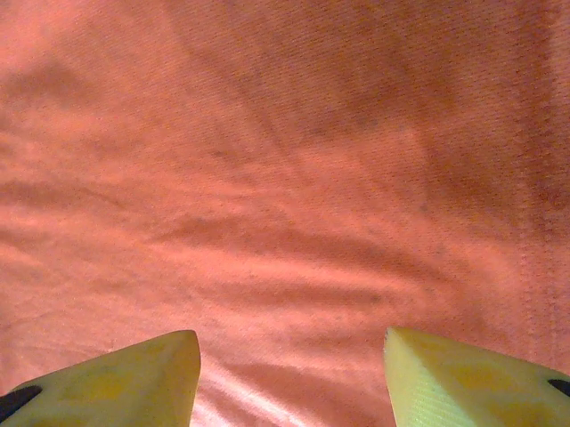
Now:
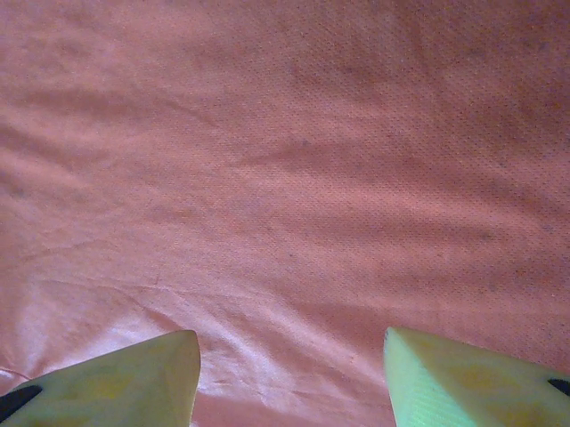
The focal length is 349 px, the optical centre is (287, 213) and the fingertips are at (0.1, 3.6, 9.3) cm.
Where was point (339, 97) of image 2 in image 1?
[216, 178]
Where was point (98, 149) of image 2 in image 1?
[40, 232]
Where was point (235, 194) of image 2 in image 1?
[155, 267]
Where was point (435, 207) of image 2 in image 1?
[323, 274]
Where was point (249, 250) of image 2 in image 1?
[179, 316]
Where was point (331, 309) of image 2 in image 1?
[259, 369]
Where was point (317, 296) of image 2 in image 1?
[245, 357]
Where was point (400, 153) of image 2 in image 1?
[280, 225]
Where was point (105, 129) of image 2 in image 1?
[41, 215]
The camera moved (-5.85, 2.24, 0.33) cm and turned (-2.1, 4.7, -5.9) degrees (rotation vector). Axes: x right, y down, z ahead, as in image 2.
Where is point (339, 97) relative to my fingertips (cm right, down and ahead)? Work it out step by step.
Same point in image 1: (216, 178)
Lens distortion: small
Without the rotation = (216, 178) rotated by (2.1, -4.7, 5.9) degrees = (190, 155)
Disparity in x = 190 - 339 = -149 px
Pixels from centre = 190 - 287 = -97 px
Depth = (focal length * move right - pixels from centre * move ahead) / disparity = (349 * (-5.85) - (-97) * 0.33) / (-149) = (-2041.65 - (-32.01)) / (-149) = -2009.64 / (-149) = 13.5 cm
Right of the camera = (x - centre x) * depth / focal length = (339 - 287) * 13.5 / 349 = 2.0 cm
Down from the camera = (y - centre y) * depth / focal length = (97 - 213) * 13.5 / 349 = -4.5 cm
Offset = (right, down, depth) - fingertips = (2.0, -4.5, 13.5) - (0.1, 3.6, 9.3) = (1.9, -8.1, 4.2) cm
If I closed now, would that point be between the fingertips? no
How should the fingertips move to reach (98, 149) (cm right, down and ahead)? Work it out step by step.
Same point in image 1: (40, 232)
Lens distortion: small
Without the rotation = (40, 232) rotated by (2.1, -4.7, 5.9) degrees = (-6, 191)
Disparity in x = -6 - 98 = -104 px
Pixels from centre = -6 - 287 = -293 px
Depth = (focal length * move right - pixels from centre * move ahead) / disparity = (349 * (-5.85) - (-293) * 0.33) / (-104) = (-2041.65 - (-96.69)) / (-104) = -1944.96 / (-104) = 18.7 cm
Right of the camera ~ -10.3 cm
Down from the camera ~ -3.4 cm
Offset = (right, down, depth) - fingertips = (-10.3, -3.4, 18.7) - (0.1, 3.6, 9.3) = (-10.4, -7.0, 9.4) cm
If I closed now, would that point be between the fingertips? no
